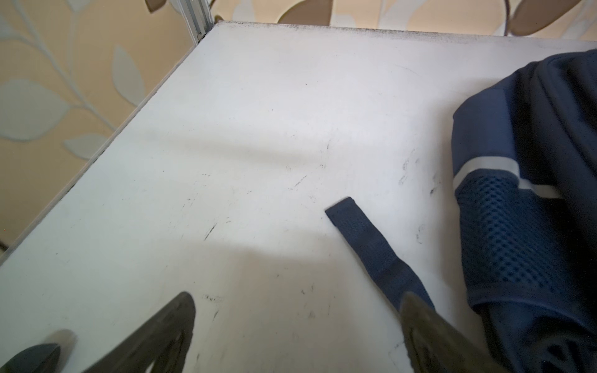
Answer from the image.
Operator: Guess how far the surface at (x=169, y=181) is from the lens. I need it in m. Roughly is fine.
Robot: 0.19 metres.
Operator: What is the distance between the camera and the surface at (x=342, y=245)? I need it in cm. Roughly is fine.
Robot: 15 centimetres.
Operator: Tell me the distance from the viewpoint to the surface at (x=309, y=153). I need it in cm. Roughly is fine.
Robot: 20 centimetres.
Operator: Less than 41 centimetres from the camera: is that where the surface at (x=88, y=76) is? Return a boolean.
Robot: True
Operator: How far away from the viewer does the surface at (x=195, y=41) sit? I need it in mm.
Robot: 351 millimetres.
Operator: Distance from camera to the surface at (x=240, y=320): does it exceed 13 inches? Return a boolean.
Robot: False
